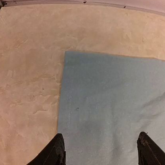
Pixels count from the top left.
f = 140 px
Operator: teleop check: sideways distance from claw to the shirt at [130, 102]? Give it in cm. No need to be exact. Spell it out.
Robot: Six centimetres to the right
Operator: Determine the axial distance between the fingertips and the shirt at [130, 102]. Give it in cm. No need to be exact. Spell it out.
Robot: Thirteen centimetres
